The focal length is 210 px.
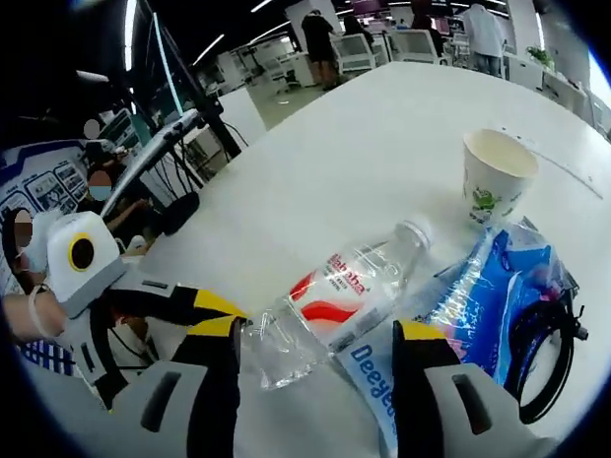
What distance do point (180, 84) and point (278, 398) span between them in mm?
610

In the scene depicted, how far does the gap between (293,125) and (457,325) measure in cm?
46.4

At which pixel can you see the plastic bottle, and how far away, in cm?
[342, 299], 11.4 cm

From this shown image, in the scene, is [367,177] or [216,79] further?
[216,79]

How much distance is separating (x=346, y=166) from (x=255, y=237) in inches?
6.00

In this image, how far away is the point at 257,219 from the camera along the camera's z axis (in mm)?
270

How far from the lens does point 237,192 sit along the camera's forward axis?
331 mm

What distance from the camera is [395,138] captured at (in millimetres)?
278

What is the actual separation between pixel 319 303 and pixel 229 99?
1887mm

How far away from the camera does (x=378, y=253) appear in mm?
129

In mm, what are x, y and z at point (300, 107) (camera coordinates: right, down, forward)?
(-92, -1749, 2640)

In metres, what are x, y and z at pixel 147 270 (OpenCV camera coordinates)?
(-0.304, 0.079, 0.309)

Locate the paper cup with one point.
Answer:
(495,173)

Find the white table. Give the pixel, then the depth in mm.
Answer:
(383, 138), 286 mm

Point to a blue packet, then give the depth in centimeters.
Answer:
[482,295], 9.8 centimeters

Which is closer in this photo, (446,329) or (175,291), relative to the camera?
(446,329)

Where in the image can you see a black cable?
[541,355]

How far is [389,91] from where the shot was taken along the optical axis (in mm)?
412

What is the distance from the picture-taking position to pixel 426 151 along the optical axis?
0.786ft

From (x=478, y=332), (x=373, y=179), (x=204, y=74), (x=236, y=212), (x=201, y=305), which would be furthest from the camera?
(x=204, y=74)

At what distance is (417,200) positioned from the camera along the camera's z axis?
199 mm

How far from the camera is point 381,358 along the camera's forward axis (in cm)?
11.5
